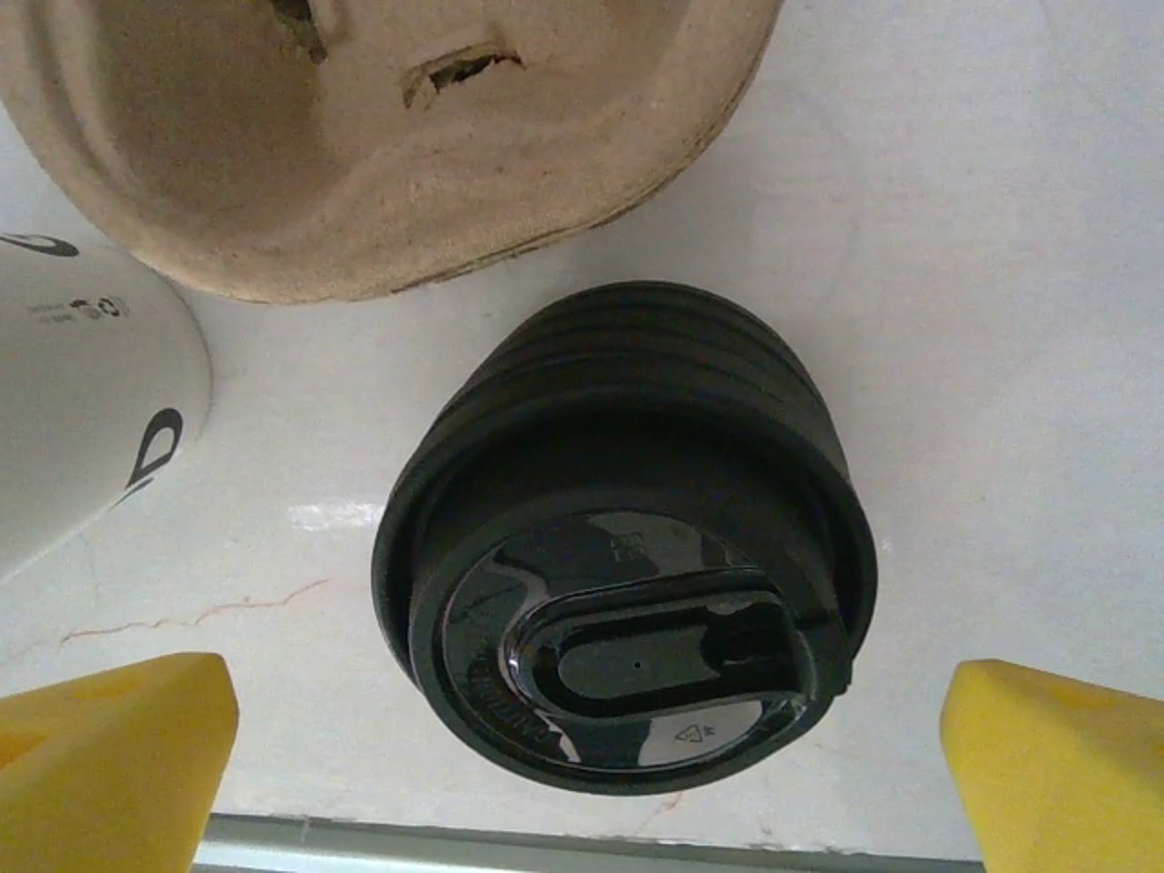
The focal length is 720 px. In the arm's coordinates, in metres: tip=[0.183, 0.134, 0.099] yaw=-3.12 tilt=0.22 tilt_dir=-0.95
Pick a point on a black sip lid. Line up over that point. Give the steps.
Black sip lid: at (624, 564)
Going straight down, the gripper lands at: (603, 620)
Offset right in the image ~ 0.003 m
Offset up in the image ~ 0.010 m
Image right, in the arm's axes = (cos(yaw), sin(yaw)) = (cos(-3.12), sin(-3.12)) = (-1.000, -0.022)
Image up, in the arm's axes = (-sin(yaw), cos(yaw)) = (0.022, -1.000)
Move = offset right * image right + offset up * image up = 0.003 * (-1.000, -0.022) + 0.010 * (0.022, -1.000) = (-0.003, -0.010) m
Target = tip + move = (0.183, 0.134) + (-0.003, -0.010) = (0.180, 0.124) m
Length of the move = sqrt((-0.003)**2 + (-0.010)**2) = 0.010 m
Lined up before the move (within 0.02 m)? 0.010 < 0.02, so yes
